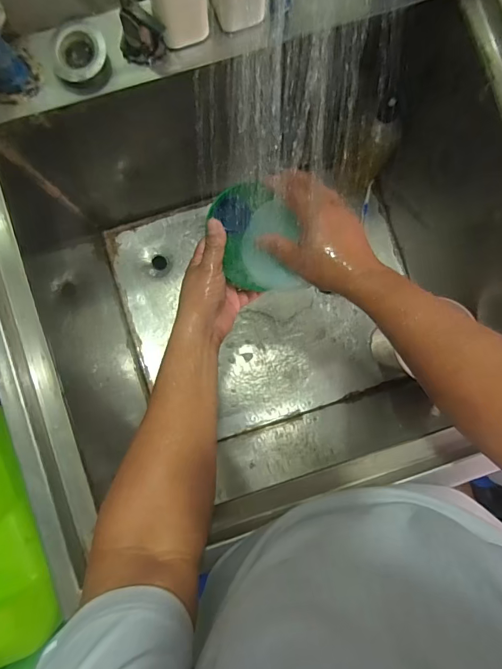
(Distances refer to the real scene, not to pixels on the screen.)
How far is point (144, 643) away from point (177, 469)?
0.434ft

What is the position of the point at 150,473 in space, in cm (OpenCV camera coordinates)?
(-8.7, 12.1, 33.9)

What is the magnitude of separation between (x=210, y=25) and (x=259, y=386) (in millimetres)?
608

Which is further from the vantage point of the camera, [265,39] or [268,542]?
[265,39]

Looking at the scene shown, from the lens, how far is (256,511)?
17.58 inches

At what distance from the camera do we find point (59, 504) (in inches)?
16.63

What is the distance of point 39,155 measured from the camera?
659 mm

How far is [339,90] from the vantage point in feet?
1.88

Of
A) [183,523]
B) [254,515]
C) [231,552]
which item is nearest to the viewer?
[183,523]

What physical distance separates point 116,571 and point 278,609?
12.2 centimetres

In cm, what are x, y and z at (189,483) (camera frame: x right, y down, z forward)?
(-5.5, 13.3, 34.7)

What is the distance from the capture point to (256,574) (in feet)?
1.01

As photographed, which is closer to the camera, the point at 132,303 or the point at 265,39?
the point at 265,39

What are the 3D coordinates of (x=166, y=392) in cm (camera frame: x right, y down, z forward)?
(-8.1, 5.6, 37.3)

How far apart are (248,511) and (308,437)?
15.89 inches

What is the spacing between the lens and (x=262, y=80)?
52.5 centimetres

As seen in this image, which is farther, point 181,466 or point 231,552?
point 231,552

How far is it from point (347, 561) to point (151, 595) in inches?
5.69

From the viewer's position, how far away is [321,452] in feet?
2.71

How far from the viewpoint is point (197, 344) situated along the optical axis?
401 millimetres

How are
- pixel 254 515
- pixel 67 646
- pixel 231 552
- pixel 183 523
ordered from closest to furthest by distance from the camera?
pixel 67 646 → pixel 183 523 → pixel 231 552 → pixel 254 515

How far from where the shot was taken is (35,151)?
651 mm

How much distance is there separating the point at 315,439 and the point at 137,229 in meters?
0.59
